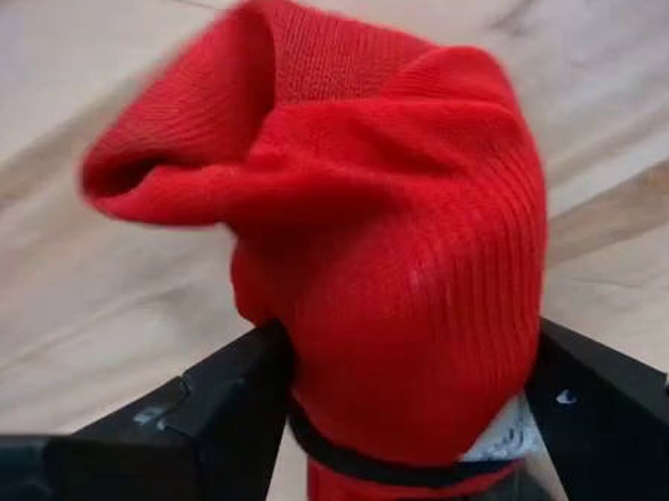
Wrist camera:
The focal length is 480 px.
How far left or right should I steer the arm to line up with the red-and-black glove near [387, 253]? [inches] left by 0.2 in
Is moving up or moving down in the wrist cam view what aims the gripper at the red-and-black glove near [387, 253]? up
